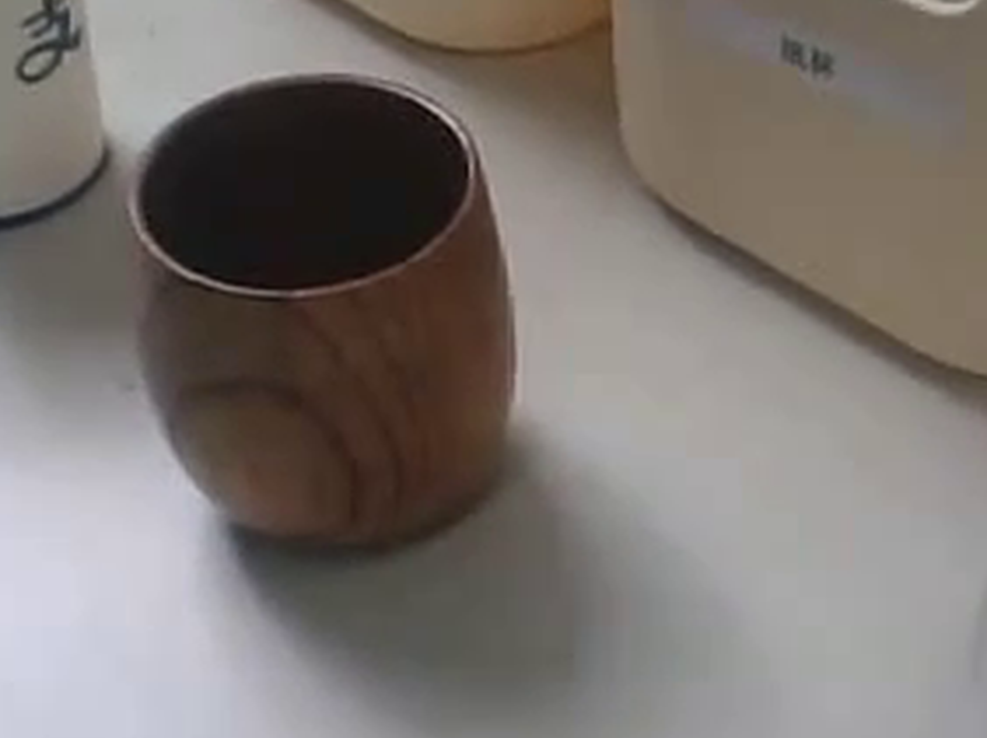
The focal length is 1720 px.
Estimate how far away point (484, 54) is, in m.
0.48
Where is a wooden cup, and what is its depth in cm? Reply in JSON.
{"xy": [327, 292], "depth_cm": 29.7}
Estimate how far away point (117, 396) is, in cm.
39.5
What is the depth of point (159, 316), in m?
0.32
